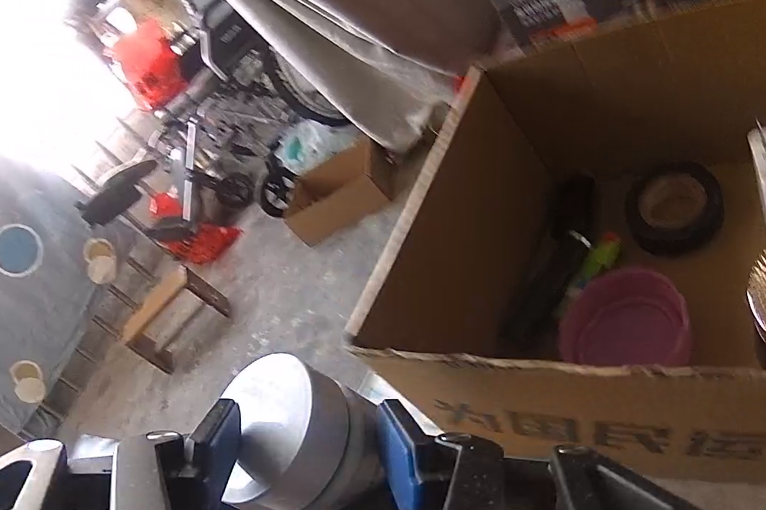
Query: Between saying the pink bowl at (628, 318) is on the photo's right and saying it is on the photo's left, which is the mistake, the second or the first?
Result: the second
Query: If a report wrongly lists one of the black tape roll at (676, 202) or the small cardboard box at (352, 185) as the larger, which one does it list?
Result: the black tape roll
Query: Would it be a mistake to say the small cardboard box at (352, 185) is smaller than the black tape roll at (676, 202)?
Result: yes
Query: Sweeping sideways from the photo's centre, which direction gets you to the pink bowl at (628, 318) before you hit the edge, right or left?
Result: right
